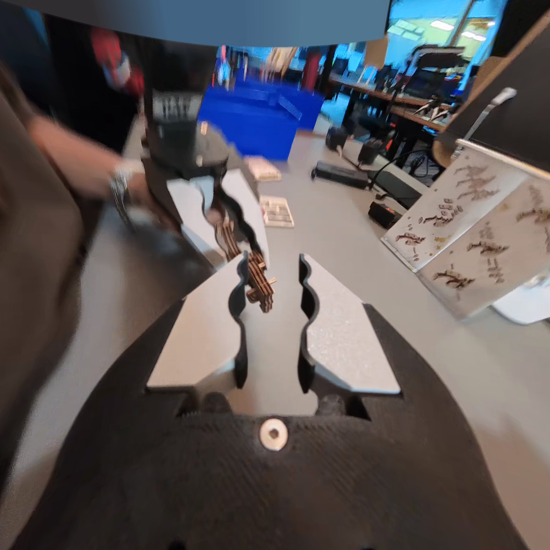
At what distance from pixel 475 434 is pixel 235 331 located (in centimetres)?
26.5

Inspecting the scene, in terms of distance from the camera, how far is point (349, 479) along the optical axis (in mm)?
44

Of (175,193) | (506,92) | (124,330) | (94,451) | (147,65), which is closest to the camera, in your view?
(94,451)

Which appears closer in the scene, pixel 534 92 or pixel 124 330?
pixel 124 330

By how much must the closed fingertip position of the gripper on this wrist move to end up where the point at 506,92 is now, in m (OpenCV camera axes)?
(0.317, -0.235, 0.163)

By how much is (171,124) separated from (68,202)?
0.511 ft

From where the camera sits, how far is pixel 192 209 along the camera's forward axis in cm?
18.8

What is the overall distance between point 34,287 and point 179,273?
123mm

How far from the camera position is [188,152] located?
0.655 feet

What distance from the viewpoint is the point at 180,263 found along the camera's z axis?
292 millimetres

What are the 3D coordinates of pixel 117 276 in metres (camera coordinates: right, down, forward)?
(-0.178, 0.002, 0.261)

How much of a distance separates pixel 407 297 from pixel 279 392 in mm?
225

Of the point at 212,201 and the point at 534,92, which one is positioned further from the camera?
the point at 534,92

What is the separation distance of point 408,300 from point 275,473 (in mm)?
327

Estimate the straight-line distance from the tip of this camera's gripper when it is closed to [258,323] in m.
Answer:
0.120

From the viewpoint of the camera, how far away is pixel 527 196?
269 mm

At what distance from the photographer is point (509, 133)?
1.003ft

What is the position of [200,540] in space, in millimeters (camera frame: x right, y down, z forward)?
(-12, 43, 37)

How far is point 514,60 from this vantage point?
0.322 m

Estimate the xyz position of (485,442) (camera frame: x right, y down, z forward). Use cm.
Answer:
(18.7, 14.9, 20.5)

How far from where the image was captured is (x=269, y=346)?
23.4cm

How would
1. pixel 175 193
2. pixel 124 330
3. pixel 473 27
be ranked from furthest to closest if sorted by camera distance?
pixel 473 27 > pixel 124 330 > pixel 175 193

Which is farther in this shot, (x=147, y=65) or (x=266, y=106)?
(x=266, y=106)

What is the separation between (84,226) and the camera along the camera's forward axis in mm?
304

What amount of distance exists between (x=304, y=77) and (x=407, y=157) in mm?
1766

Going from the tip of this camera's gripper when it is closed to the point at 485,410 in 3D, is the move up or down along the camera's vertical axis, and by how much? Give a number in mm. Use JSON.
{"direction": "down", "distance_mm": 147}

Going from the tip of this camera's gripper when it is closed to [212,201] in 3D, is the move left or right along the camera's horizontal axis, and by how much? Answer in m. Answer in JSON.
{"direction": "left", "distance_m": 0.063}
